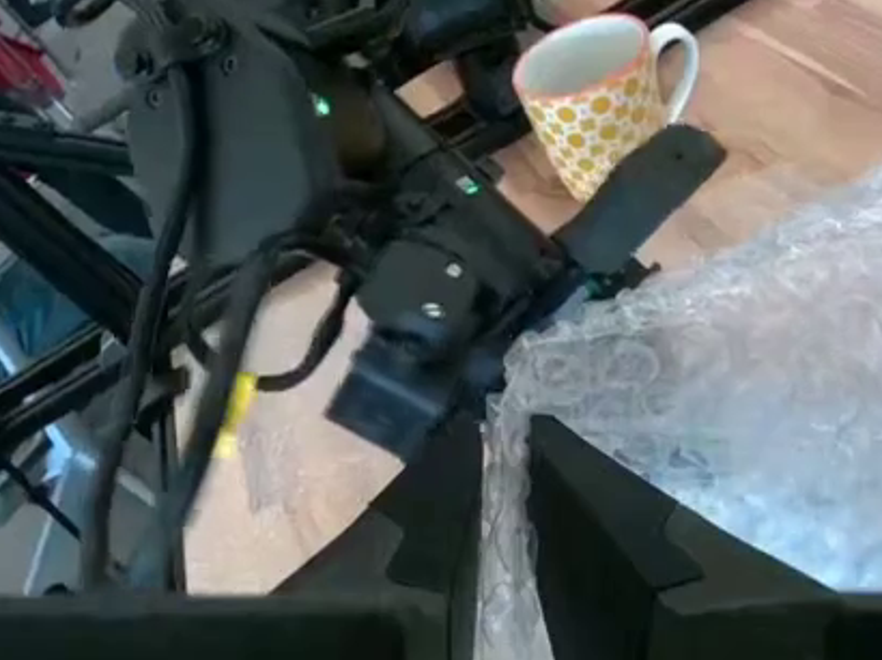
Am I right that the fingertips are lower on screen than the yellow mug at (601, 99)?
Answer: Yes.
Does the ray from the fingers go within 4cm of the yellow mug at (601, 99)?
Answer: no
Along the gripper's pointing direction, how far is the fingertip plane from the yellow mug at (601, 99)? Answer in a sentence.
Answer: In the pointing direction, the distance still to close between the jaws and the yellow mug at (601, 99) is 32.1cm.
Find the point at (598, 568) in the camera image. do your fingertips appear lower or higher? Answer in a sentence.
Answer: In the camera image, the fingertips appear higher than the point at (598, 568).
